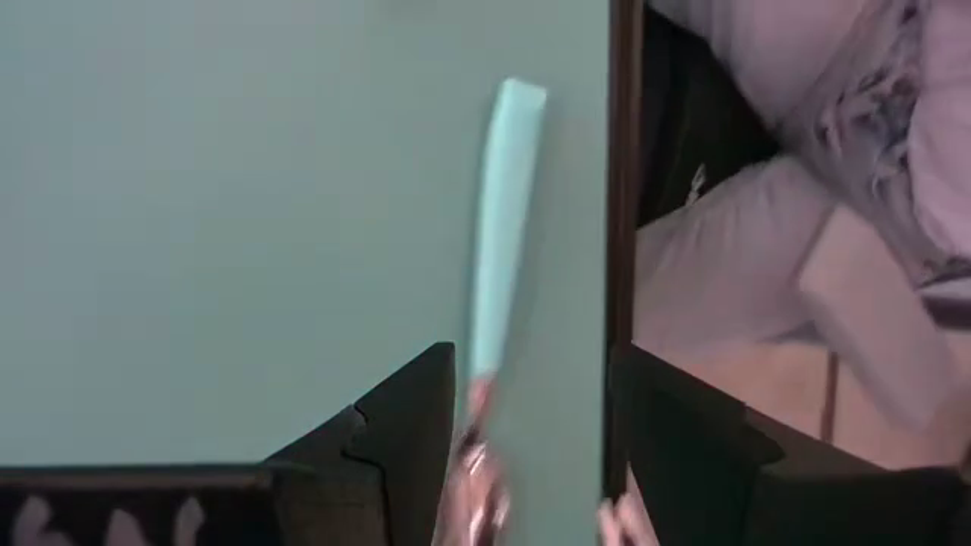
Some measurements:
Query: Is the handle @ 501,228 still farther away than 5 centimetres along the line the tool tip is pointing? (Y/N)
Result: Y.
